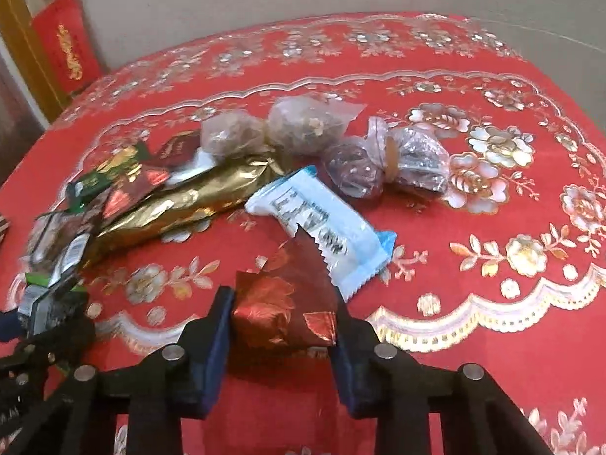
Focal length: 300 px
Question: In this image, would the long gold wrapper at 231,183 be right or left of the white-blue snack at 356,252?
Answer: left

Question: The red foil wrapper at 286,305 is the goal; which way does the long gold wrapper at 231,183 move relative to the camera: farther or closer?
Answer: closer

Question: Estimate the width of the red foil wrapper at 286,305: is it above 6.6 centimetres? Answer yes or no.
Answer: no

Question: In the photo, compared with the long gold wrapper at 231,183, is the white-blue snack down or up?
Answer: down

